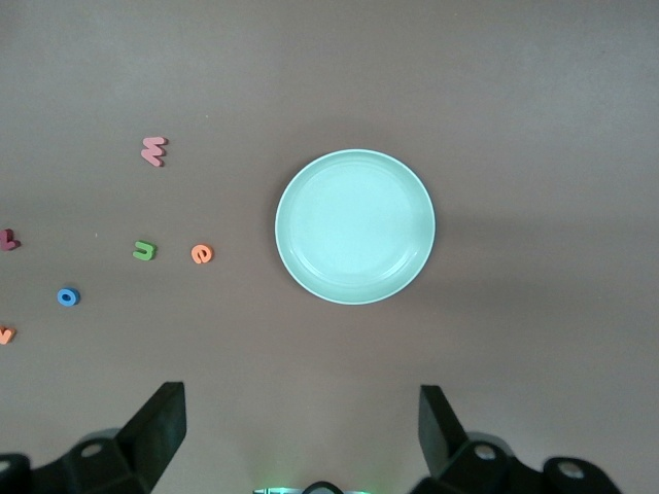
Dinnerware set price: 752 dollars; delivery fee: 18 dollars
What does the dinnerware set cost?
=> 752 dollars
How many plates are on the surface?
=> Just one
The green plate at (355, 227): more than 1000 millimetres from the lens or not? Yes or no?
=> no
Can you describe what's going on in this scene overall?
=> A round, pale turquoise plate rests on a plain grey surface, with several small colourful letter-shaped pieces scattered to its left. Two black gripper fingers reach in from the bottom edge of the picture.
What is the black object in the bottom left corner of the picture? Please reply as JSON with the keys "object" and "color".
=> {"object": "gripper finger", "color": "black"}
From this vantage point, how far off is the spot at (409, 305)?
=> approx. 555 millimetres
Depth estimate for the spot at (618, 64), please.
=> approx. 468 millimetres
